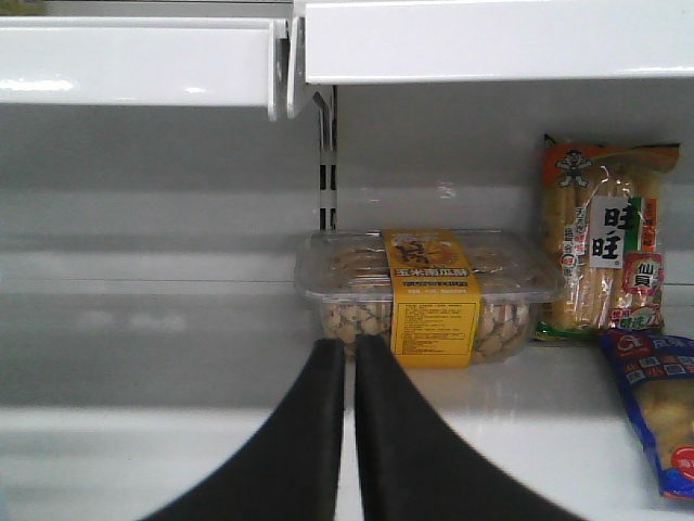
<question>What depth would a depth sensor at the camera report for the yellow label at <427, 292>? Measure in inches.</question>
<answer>17.8 in</answer>
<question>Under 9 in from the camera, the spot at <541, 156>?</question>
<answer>no</answer>
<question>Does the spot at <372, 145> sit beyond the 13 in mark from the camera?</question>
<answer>yes</answer>
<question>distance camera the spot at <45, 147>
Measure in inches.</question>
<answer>22.1 in</answer>
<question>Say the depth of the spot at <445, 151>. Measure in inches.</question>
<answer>22.1 in</answer>
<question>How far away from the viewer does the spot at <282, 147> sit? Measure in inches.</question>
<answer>22.1 in</answer>
